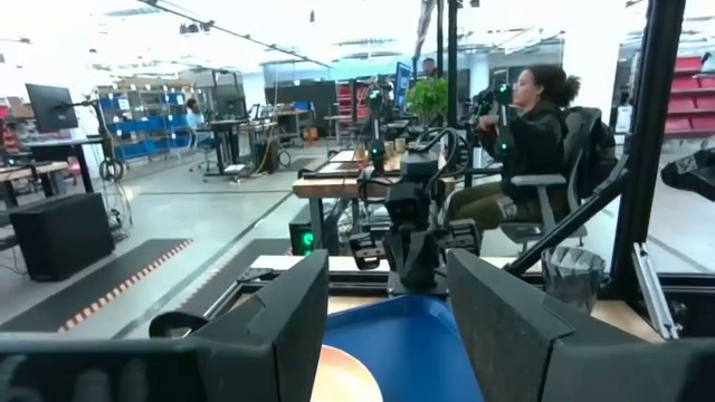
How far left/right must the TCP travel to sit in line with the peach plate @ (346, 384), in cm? 2.8 cm to the left
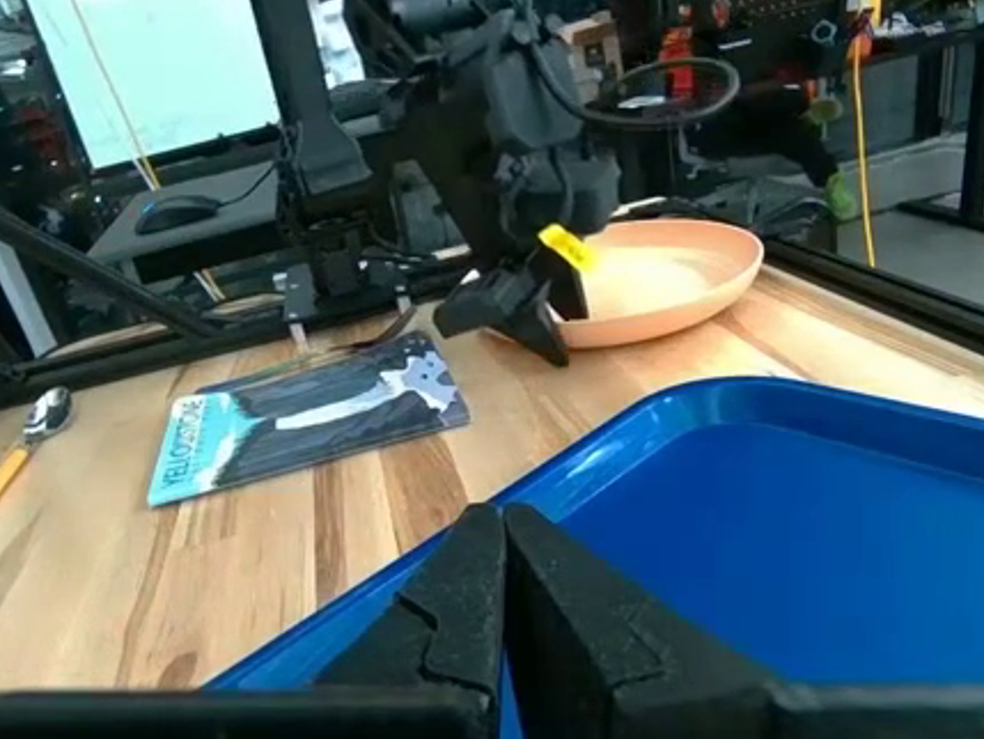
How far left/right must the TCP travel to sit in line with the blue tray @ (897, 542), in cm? 18.5 cm to the right
